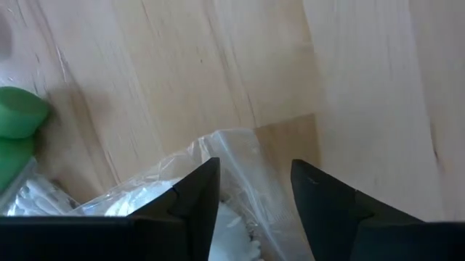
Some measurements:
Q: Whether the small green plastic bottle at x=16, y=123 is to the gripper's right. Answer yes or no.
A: No.
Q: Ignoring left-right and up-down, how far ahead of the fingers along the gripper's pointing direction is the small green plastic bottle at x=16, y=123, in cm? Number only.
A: 1.5
